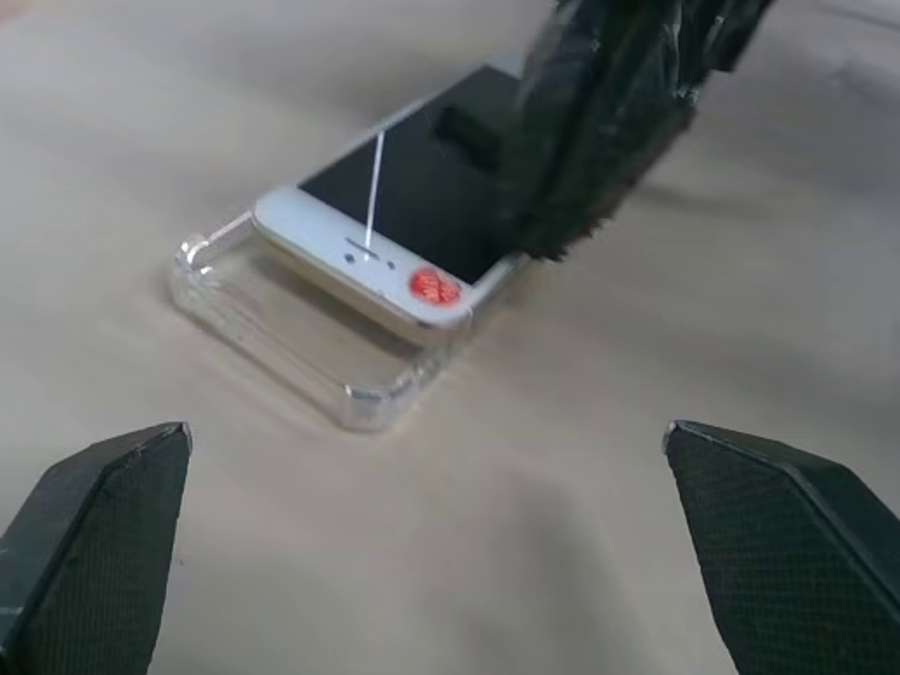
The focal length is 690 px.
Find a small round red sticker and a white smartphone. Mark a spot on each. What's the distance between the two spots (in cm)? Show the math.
Small round red sticker: pixel (430, 287), depth ~ 14.4 cm
White smartphone: pixel (389, 229), depth ~ 15.4 cm
Offset across the image ~ 1.7 cm
Depth offset = 15.4 - 14.4 = 1.0 cm
Distance = sqrt(offset across the image**2 + depth offset**2) = sqrt(1.7**2 + 1.0**2) = 2.0 cm
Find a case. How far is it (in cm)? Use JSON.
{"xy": [358, 370], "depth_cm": 14.8}
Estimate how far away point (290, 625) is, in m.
0.111
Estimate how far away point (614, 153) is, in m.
0.131
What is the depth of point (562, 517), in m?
0.130
